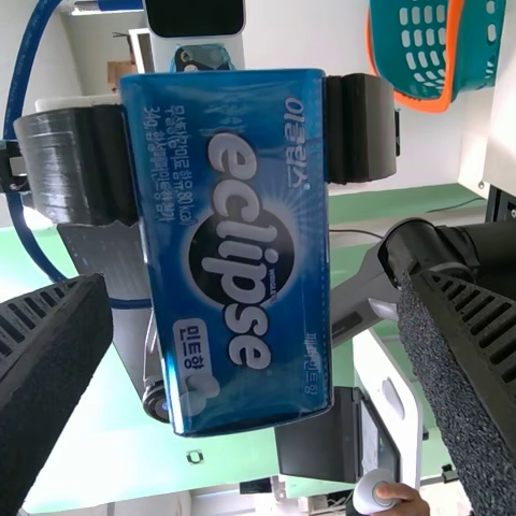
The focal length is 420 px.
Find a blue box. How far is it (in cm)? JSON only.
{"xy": [230, 376], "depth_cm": 9.3}
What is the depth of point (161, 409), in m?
0.426
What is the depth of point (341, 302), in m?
0.435
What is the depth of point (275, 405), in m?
0.097
